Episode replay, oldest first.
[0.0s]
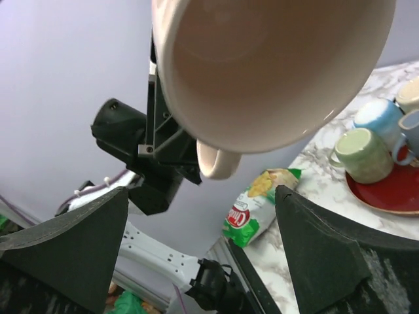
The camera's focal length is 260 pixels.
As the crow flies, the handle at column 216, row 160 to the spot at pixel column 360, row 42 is 8.2 cm.
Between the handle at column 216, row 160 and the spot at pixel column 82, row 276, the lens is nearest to the spot at pixel column 82, row 276.
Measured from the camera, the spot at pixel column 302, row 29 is 12.3 cm away.
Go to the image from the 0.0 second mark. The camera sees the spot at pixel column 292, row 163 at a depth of 83.4 cm.
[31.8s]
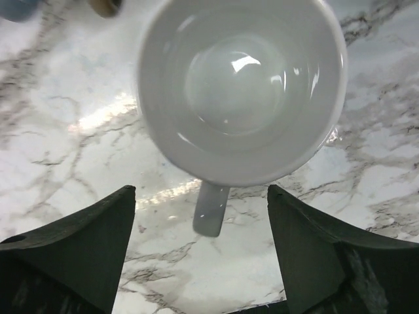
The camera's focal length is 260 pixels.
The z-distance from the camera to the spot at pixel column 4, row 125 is 21.4 cm.
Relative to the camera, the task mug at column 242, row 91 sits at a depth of 18.9 cm.
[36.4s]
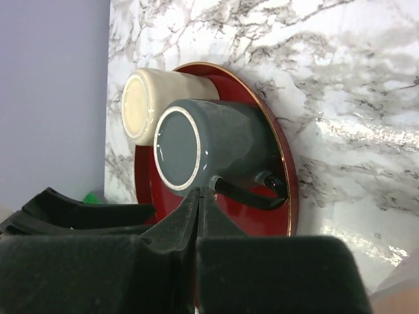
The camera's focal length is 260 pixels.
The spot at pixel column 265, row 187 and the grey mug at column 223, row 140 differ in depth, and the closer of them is the grey mug at column 223, row 140.
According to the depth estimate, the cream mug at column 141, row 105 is 26.4 cm from the camera.
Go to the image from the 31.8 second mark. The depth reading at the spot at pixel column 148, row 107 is 11.3 cm.
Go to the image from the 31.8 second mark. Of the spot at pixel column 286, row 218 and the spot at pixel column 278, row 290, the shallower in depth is the spot at pixel column 286, row 218.
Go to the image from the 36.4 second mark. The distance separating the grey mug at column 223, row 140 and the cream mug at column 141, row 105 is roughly 11.3 cm.
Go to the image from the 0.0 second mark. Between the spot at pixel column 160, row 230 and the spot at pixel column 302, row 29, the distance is 80.8 cm.
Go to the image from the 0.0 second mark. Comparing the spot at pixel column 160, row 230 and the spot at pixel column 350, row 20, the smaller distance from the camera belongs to the spot at pixel column 350, row 20.
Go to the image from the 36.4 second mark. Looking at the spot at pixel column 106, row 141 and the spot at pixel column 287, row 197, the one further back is the spot at pixel column 106, row 141.
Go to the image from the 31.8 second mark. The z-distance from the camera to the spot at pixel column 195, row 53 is 18.5 cm.
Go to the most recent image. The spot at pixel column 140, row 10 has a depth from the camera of 44.2 cm.
